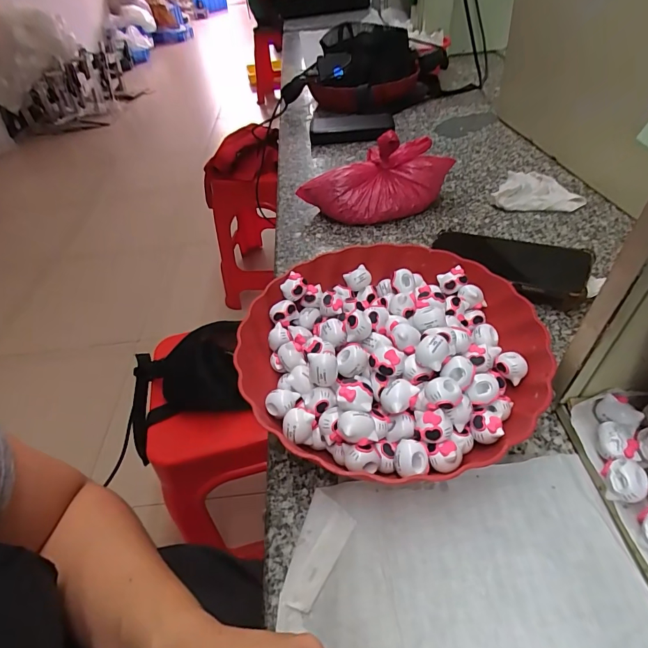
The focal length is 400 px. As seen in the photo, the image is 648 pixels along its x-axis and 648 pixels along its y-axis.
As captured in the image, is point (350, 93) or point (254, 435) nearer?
point (254, 435)

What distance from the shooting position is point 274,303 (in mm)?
376

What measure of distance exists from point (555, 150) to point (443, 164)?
1.177 ft

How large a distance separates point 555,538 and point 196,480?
1.751ft

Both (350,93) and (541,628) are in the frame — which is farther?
(350,93)

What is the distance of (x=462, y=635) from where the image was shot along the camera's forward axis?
0.719 ft

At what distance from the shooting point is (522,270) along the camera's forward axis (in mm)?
470

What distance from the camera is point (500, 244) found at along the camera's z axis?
466 mm

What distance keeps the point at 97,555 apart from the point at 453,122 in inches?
36.11

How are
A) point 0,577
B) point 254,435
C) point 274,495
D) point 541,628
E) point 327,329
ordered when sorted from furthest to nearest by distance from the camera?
point 254,435, point 327,329, point 274,495, point 541,628, point 0,577

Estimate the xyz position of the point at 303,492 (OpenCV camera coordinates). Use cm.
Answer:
(-1.5, 12.1, 28.5)

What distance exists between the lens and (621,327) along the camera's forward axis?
0.243 metres

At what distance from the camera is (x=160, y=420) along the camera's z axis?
0.663m

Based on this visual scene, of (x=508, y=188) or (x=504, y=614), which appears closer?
(x=504, y=614)

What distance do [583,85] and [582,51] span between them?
0.094 meters

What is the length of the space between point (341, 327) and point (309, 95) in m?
0.852

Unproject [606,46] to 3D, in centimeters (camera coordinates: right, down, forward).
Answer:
(66.1, -64.9, 92.7)

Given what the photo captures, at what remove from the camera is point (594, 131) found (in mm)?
739

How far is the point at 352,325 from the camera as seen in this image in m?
0.306

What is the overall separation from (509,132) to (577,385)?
641 millimetres

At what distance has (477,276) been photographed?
0.377 m

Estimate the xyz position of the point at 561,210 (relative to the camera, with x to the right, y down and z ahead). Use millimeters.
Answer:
(317, -152, 530)

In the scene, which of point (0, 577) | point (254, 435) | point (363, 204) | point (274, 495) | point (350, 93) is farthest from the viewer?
point (350, 93)
